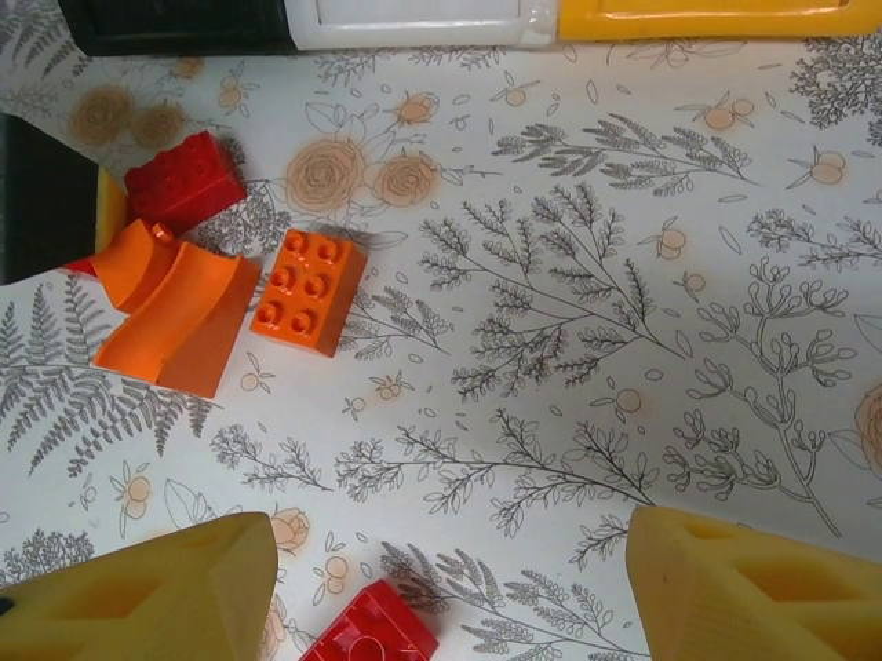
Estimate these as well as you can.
If the photo is rotated 90 degrees clockwise, which ends up farther left: the red brick seen at [188, 178] or the red lego seen at [370, 630]? the red lego
Which side of the image centre has room free of the red brick seen at [188, 178], left or right? right
If a tag for the gripper must sit beside it facing the red brick seen at [188, 178], should it go on the gripper's right or left side? left
Scanning this photo from bottom to top, which do you reach first, the red brick seen at [188, 178] or the orange studded brick seen at [309, 289]? the orange studded brick
Were the photo printed and hung upside down on a wall, which of the orange studded brick seen at [309, 289] or the red lego seen at [370, 630] would be seen nearer the ceiling? the red lego
